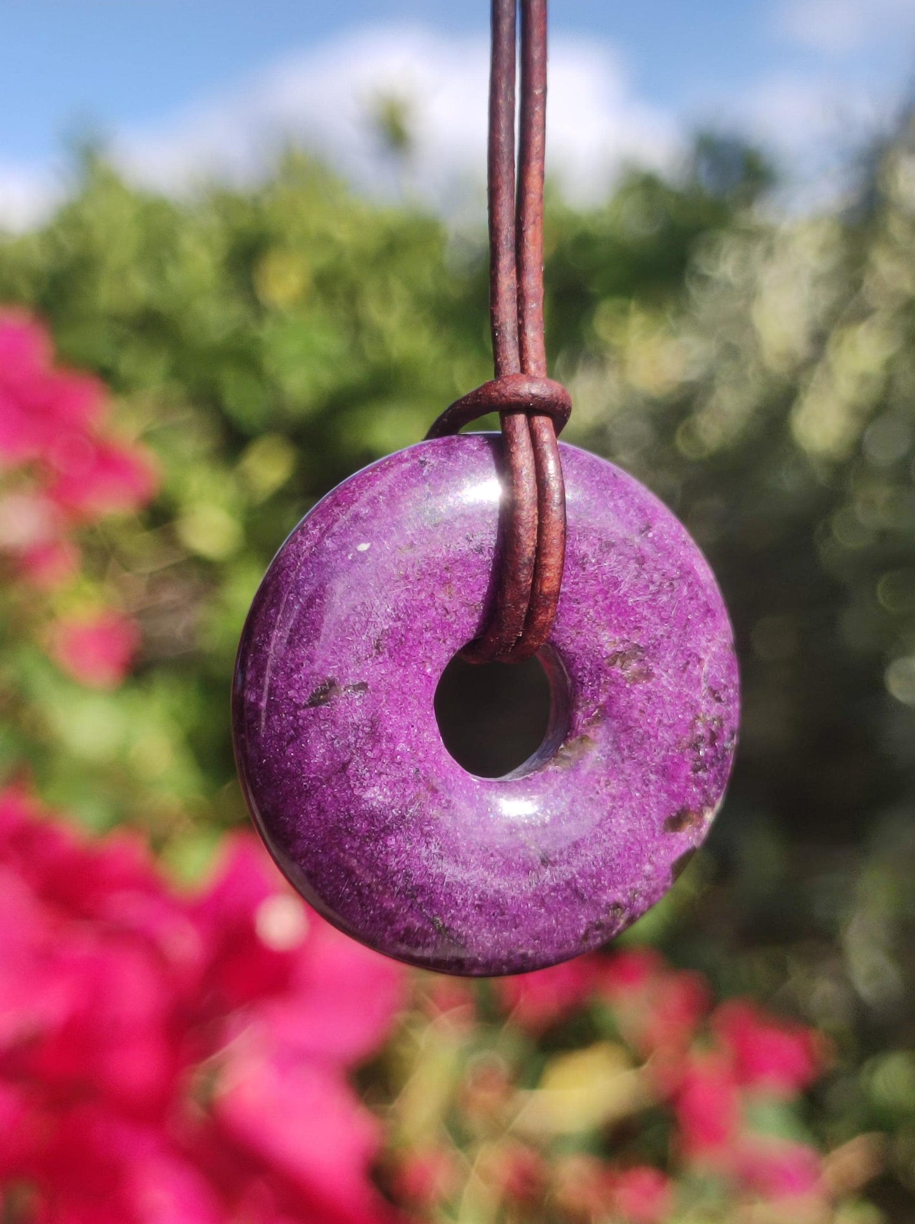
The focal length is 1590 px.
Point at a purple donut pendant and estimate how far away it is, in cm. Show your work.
Location: (394, 758)
Opposite edges: (409, 450), (552, 963)
Size in pixels = sqrt((552 - 409)**2 + (963 - 450)**2) = 533 px
Real size ~ 3.0 cm
Distance from the camera = focal length * real size / size in pixels = 1590 * 3.0 / 533 = 8.9 cm
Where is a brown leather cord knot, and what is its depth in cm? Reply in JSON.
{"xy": [506, 401], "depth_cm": 9.0}
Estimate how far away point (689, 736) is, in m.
0.093
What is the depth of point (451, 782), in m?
0.090
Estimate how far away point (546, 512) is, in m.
0.090
